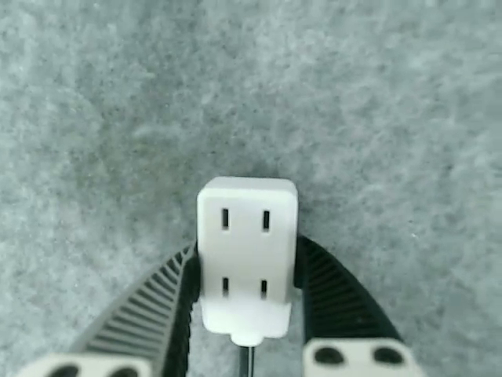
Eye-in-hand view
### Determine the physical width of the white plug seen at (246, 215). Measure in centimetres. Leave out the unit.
2.9

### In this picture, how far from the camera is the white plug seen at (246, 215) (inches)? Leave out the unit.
4.1

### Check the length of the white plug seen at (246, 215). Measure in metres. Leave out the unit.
0.056

